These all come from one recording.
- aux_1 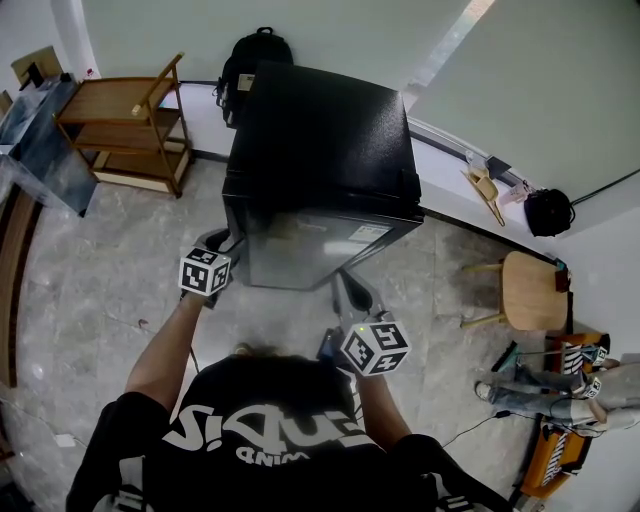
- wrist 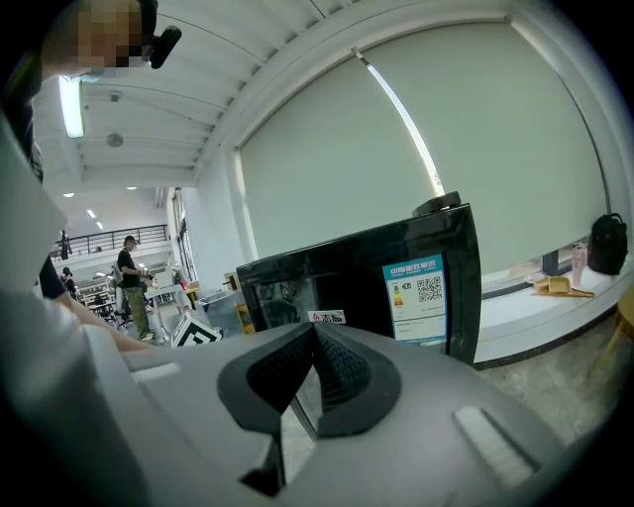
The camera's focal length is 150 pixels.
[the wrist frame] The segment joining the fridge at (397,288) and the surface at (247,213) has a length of 1758 mm.
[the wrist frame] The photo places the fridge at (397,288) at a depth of 158 mm.
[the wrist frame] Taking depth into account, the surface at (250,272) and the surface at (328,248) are 173 mm apart.
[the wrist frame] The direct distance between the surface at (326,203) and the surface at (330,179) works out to 182 mm.
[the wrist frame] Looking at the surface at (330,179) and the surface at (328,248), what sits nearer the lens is the surface at (328,248).
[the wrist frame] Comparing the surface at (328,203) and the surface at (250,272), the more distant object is the surface at (328,203).
